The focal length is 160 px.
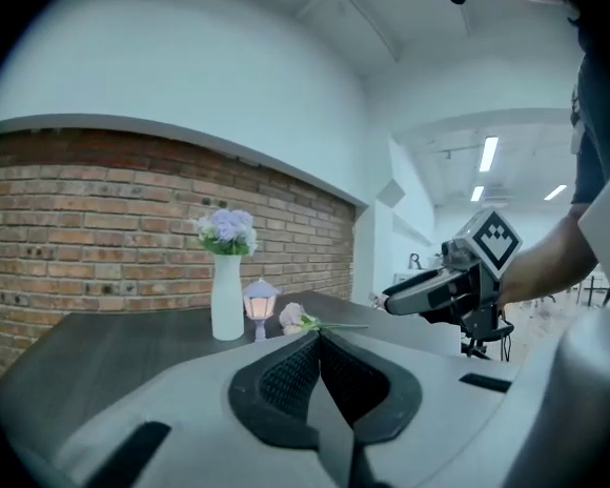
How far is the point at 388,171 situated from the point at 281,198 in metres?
0.897

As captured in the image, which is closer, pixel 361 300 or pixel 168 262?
pixel 168 262

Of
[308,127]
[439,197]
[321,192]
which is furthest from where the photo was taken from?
[439,197]

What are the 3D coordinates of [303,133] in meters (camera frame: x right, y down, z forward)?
(-0.013, -0.609, 0.779)

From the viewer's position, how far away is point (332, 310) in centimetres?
63.2

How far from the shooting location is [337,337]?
0.093 metres

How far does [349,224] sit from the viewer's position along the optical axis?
1.278m

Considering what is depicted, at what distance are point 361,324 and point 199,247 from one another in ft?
2.262

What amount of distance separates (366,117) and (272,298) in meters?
1.829

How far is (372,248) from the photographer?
120.2 centimetres

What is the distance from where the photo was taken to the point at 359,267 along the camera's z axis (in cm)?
126.9

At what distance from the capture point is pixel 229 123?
20.78 inches

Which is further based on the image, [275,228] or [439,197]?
[439,197]

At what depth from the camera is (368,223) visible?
4.063ft

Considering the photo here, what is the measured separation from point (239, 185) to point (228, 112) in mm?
325

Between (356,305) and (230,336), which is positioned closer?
(230,336)

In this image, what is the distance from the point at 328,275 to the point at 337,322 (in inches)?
23.00

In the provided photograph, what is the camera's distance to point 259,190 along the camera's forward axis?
768 millimetres

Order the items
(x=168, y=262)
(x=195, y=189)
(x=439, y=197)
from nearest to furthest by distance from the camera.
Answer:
(x=168, y=262) → (x=195, y=189) → (x=439, y=197)

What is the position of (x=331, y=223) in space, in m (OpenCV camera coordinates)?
(0.192, -0.149, 1.130)

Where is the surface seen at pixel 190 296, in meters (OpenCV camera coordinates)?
(-0.465, 0.206, 0.552)

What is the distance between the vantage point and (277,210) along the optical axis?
837 mm

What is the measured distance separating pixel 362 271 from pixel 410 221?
1613 millimetres
